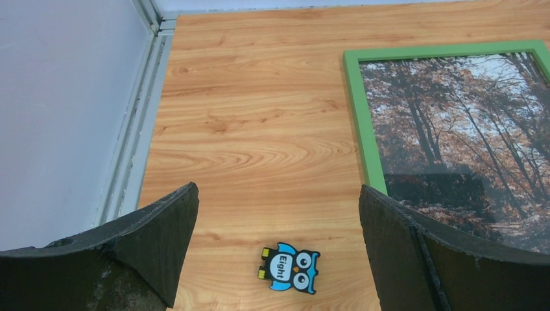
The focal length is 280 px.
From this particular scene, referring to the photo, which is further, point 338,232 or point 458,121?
point 458,121

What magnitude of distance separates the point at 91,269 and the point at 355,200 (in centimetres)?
35.1

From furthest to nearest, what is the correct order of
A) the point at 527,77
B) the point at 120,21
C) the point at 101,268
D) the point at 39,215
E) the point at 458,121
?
the point at 120,21, the point at 527,77, the point at 458,121, the point at 39,215, the point at 101,268

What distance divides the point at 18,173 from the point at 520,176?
0.625 meters

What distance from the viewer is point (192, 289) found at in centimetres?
34.0

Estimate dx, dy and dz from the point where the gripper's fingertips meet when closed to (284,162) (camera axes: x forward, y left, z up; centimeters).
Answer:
(26.2, -0.8, 1.1)

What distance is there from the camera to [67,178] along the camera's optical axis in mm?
381

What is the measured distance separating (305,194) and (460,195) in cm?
20.5

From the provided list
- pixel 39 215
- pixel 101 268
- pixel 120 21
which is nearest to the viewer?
pixel 101 268

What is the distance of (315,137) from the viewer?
428mm

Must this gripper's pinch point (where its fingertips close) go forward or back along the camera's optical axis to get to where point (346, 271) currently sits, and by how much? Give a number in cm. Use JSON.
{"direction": "forward", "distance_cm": 19.2}

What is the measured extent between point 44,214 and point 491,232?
0.557 meters

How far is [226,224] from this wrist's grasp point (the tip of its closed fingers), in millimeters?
246

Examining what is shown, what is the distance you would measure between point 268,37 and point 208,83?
14.7cm

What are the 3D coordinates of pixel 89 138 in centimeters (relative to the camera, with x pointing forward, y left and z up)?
(42.3, 29.0, 2.9)

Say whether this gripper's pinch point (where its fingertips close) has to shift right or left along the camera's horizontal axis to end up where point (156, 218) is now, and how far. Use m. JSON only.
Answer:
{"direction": "left", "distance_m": 0.042}

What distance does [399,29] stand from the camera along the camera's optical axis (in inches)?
20.64

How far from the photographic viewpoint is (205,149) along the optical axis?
42.6cm

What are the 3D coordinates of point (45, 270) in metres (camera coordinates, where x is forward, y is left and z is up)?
(0.052, 0.044, -0.021)

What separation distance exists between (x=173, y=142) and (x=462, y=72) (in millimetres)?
482

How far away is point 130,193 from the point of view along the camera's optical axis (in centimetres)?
41.4

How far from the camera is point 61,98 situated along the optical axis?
37.1 centimetres

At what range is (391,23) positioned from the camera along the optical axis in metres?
0.532

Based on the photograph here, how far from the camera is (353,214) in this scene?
14.64 inches

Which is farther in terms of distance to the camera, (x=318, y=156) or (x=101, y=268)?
(x=318, y=156)

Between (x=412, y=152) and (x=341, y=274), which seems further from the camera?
(x=412, y=152)

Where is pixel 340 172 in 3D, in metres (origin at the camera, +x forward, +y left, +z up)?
(0.400, -0.087, -0.021)
